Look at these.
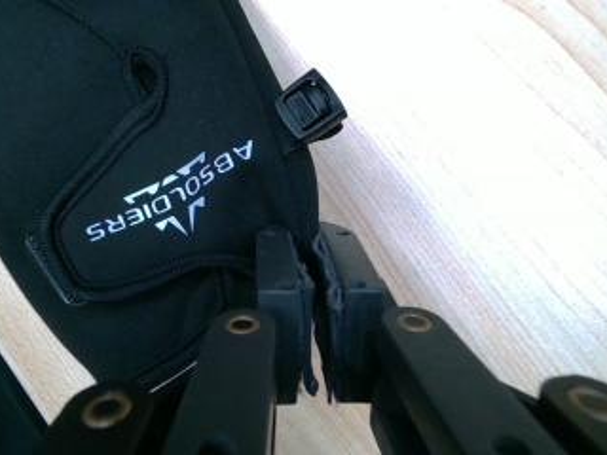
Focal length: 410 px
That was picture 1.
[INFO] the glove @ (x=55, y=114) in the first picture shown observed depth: 4.3 inches
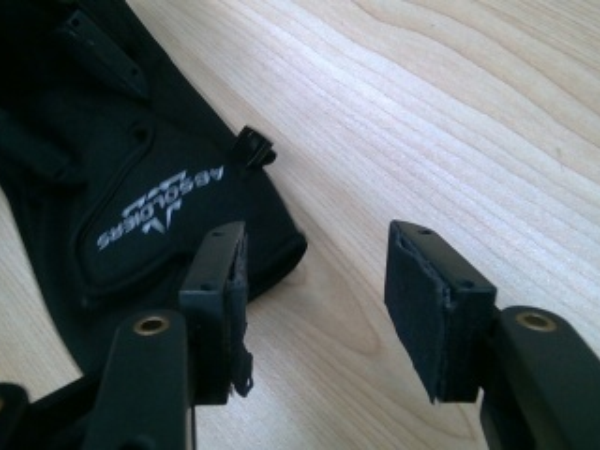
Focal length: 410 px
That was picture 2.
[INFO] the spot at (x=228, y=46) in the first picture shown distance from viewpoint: 4.1 inches
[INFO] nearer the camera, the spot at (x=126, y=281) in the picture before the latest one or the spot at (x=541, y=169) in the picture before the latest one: The spot at (x=126, y=281) in the picture before the latest one
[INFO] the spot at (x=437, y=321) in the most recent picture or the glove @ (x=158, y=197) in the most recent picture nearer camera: The spot at (x=437, y=321) in the most recent picture
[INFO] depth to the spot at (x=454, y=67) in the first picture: 6.2 inches
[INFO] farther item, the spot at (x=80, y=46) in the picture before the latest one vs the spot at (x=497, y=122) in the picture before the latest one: The spot at (x=497, y=122) in the picture before the latest one
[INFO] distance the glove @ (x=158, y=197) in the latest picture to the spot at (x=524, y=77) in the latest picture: 6.1 inches
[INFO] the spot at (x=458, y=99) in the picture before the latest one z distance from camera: 6.2 inches
